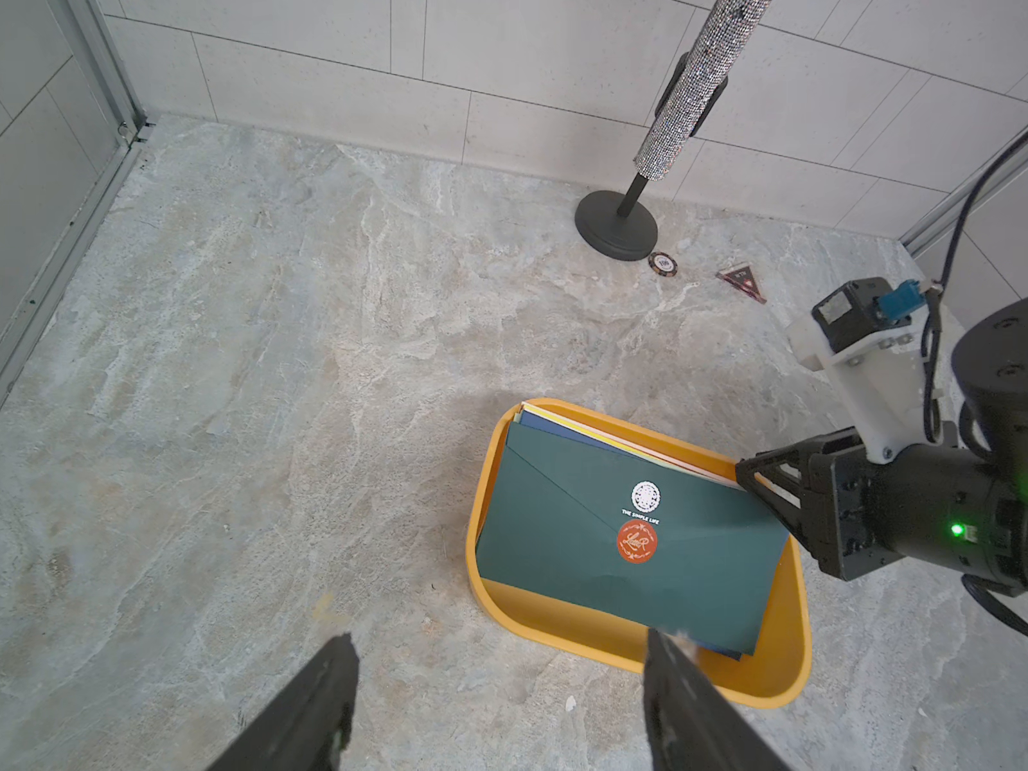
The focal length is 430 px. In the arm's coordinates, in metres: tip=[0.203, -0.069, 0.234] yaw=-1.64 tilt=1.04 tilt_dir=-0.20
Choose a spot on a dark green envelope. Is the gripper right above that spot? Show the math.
Dark green envelope: at (564, 486)
Spot straight below the gripper: (427, 672)
Error right in the image ≈ 0.081 m
Error up in the image ≈ 0.105 m
Image right, in the arm's axes = (cos(yaw), sin(yaw)) = (cos(-1.64), sin(-1.64)) = (-0.069, -0.998)
Image up, in the arm's axes = (-sin(yaw), cos(yaw)) = (0.998, -0.069)
Move = error right * image right + error up * image up = 0.081 * (-0.069, -0.998) + 0.105 * (0.998, -0.069) = (0.099, -0.088) m
New position = tip + move = (0.203, -0.069) + (0.099, -0.088) = (0.302, -0.157) m
Distance to move = sqrt(0.099^2 + (-0.088)^2) = 0.132 m
Lined up (within 0.02 m)? 0.132 >= 0.02, so no
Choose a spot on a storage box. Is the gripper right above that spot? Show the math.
Storage box: at (761, 681)
Spot straight below the gripper: (427, 672)
Error right in the image ≈ 0.222 m
Error up in the image ≈ -0.005 m
Image right, in the arm's axes = (cos(yaw), sin(yaw)) = (cos(-1.64), sin(-1.64)) = (-0.069, -0.998)
Image up, in the arm's axes = (-sin(yaw), cos(yaw)) = (0.998, -0.069)
Move = error right * image right + error up * image up = 0.222 * (-0.069, -0.998) + (-0.005) * (0.998, -0.069) = (-0.020, -0.221) m
New position = tip + move = (0.203, -0.069) + (-0.020, -0.221) = (0.183, -0.290) m
Distance to move = sqrt((-0.020)^2 + (-0.221)^2) = 0.222 m
Lined up (within 0.02 m)? 0.222 >= 0.02, so no
